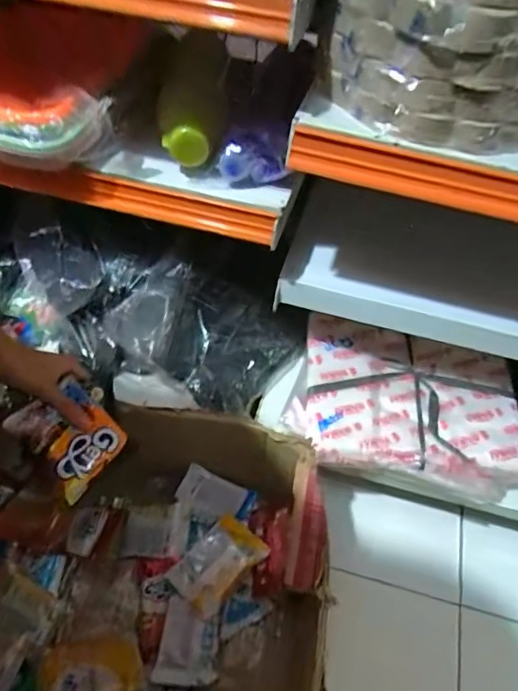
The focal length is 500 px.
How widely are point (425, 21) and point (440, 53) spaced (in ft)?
0.09

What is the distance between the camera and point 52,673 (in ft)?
1.78

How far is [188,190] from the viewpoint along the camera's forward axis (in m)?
0.54

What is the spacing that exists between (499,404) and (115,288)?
0.55m

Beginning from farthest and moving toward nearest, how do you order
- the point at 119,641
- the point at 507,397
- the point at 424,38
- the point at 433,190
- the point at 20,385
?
the point at 507,397 > the point at 119,641 > the point at 20,385 > the point at 433,190 > the point at 424,38

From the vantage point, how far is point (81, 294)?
670 mm

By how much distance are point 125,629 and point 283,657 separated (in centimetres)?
19.2

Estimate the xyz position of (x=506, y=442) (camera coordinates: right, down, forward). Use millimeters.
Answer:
(309, 122, 621)

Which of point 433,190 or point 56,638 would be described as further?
point 56,638

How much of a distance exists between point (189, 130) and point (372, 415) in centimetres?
40.0

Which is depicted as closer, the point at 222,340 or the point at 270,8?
the point at 270,8

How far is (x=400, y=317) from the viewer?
0.59 m

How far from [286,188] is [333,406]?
0.28 meters

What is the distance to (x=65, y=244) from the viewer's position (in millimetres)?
691

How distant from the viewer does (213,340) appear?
67.9 centimetres

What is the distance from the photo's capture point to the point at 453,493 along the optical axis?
61.2 centimetres

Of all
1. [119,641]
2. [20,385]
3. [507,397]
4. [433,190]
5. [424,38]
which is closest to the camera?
[424,38]

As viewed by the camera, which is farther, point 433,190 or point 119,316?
point 119,316

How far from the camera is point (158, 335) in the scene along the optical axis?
66.3 cm

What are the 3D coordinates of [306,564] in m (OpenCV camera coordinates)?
(0.051, 0.234, 0.534)

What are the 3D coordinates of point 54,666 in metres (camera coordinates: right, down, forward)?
(-0.224, 0.351, 0.550)

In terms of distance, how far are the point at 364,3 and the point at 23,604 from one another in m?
0.70

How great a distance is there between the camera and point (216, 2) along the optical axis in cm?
39.0
